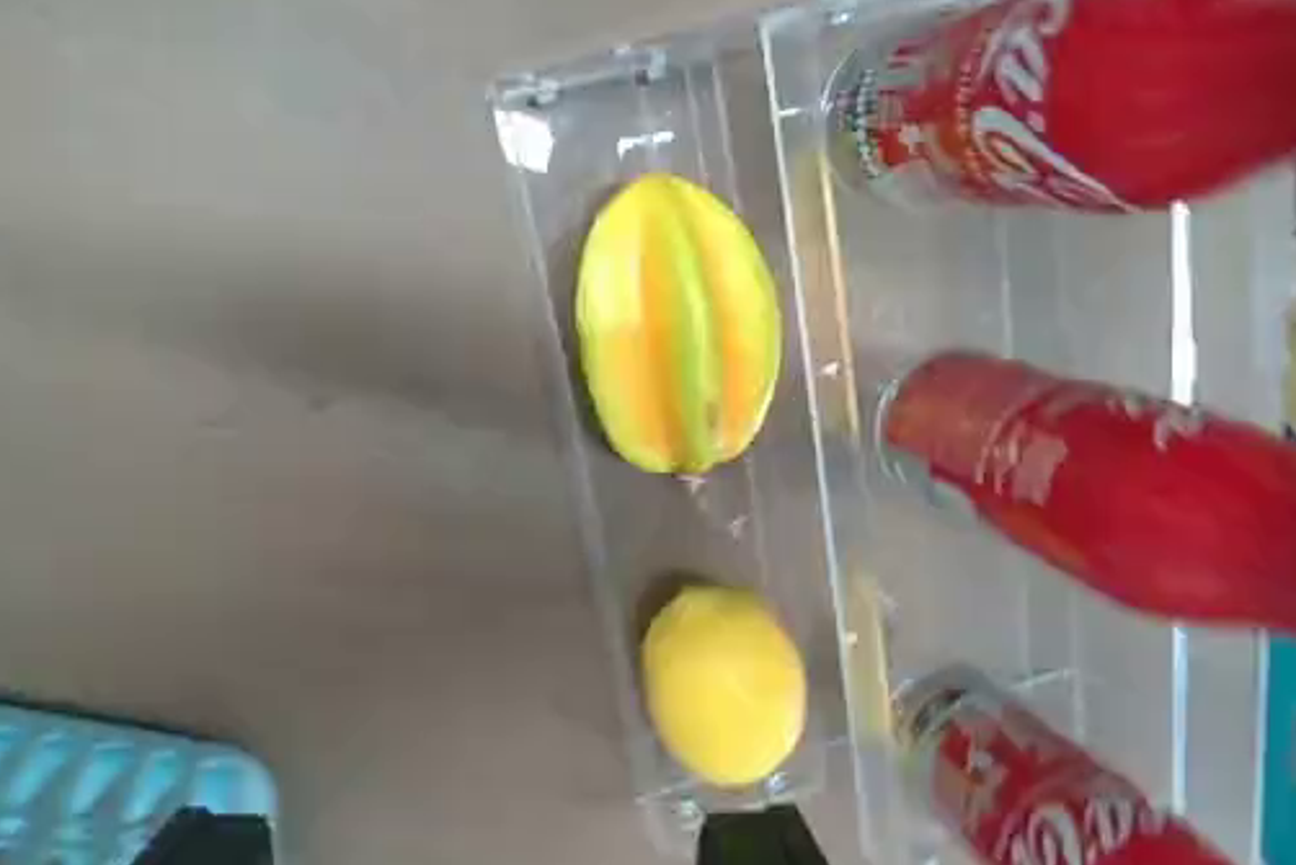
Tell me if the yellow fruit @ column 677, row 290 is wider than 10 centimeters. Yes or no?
no

